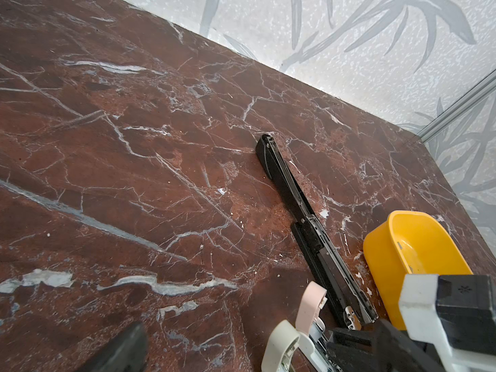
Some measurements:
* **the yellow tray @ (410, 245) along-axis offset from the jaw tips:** 11.0 in.
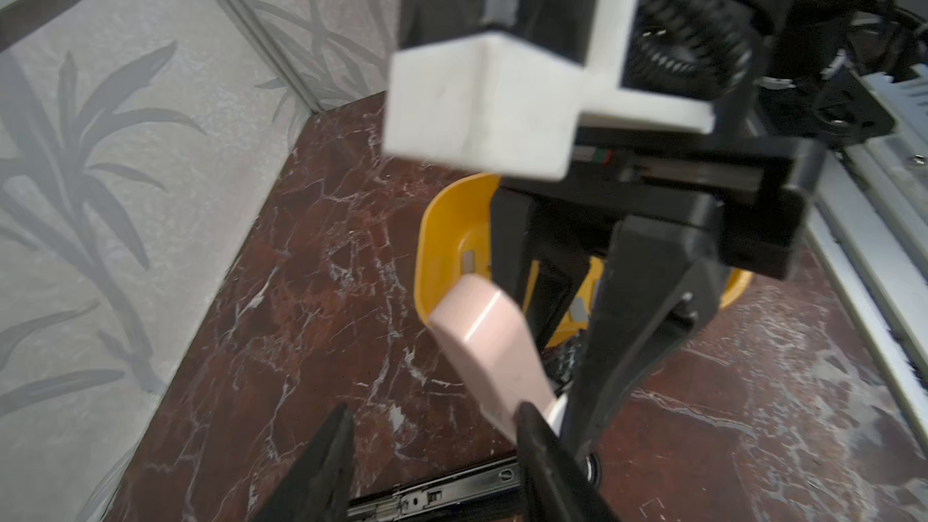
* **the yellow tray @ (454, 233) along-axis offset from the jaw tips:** 11.1 in.
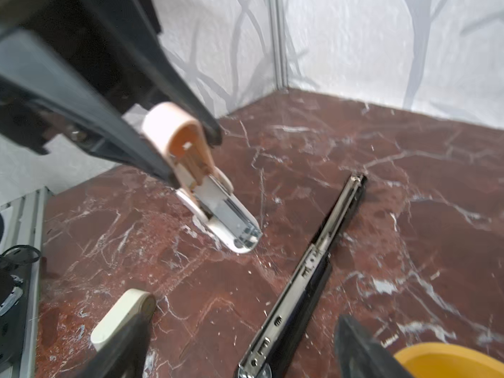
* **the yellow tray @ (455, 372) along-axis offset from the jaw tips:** 0.9 in.
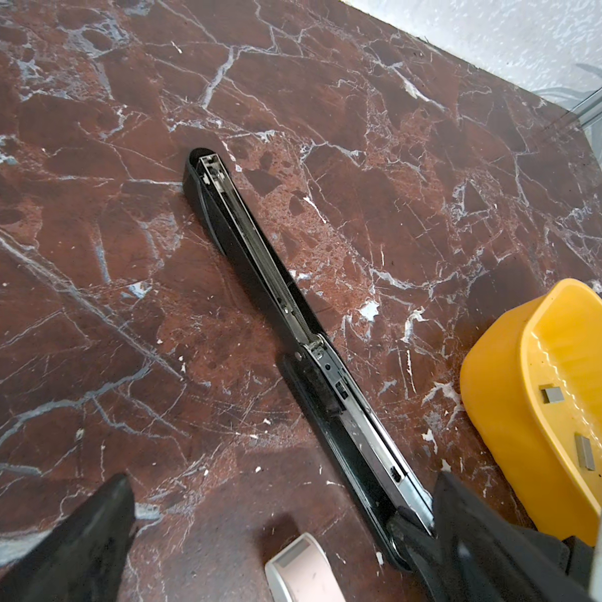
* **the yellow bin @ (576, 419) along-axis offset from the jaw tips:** 7.1 in.
